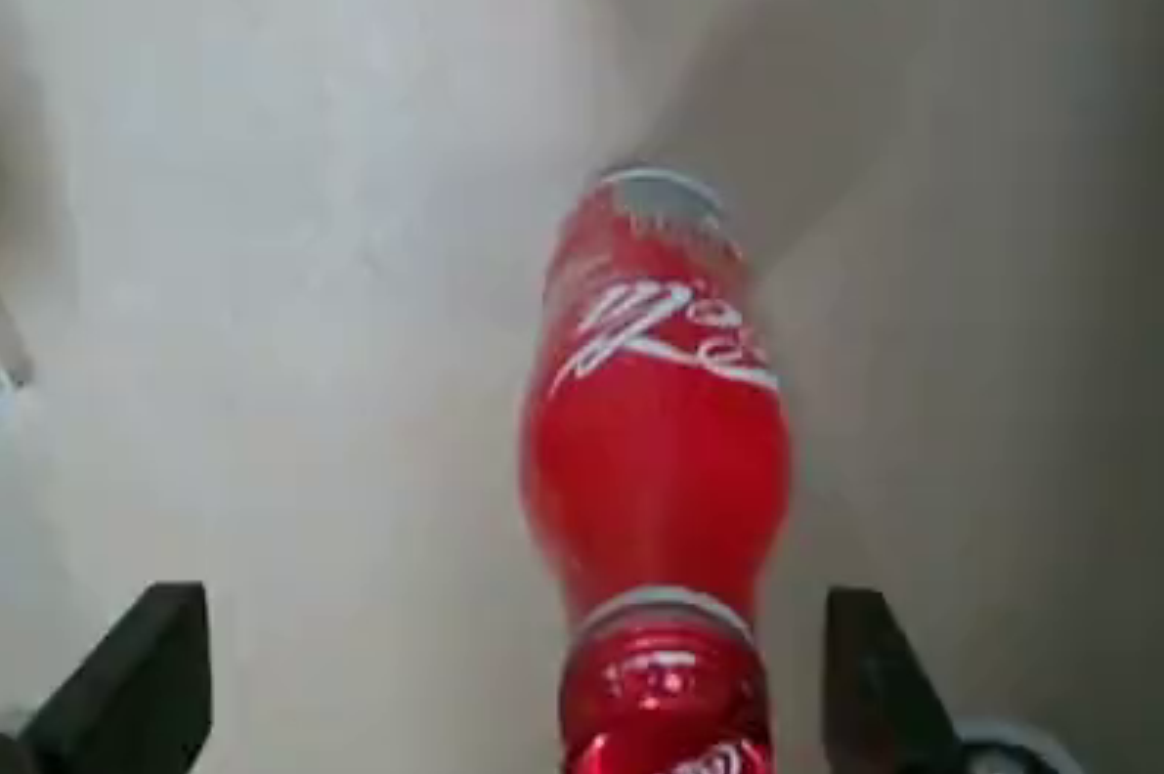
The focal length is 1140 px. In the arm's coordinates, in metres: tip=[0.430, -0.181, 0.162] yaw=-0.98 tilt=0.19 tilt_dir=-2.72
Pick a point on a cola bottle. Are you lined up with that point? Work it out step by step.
Cola bottle: pixel (649, 408)
Where the gripper would land: (549, 446)
Offset right in the picture: about 0.018 m
Offset up in the picture: about 0.009 m
Picture right, in the arm's axes = (cos(yaw), sin(yaw)) = (cos(-0.98), sin(-0.98)) = (0.557, -0.830)
Picture up, in the arm's axes = (-sin(yaw), cos(yaw)) = (0.830, 0.557)
Move = offset right * picture right + offset up * picture up = 0.018 * (0.557, -0.830) + 0.009 * (0.830, 0.557) = (0.017, -0.010) m
New position = tip + move = (0.430, -0.181) + (0.017, -0.010) = (0.447, -0.191) m
Length of the move = sqrt(0.017^2 + (-0.010)^2) = 0.01972 m
Lined up (within 0.02 m)? 0.01972 < 0.02, so yes
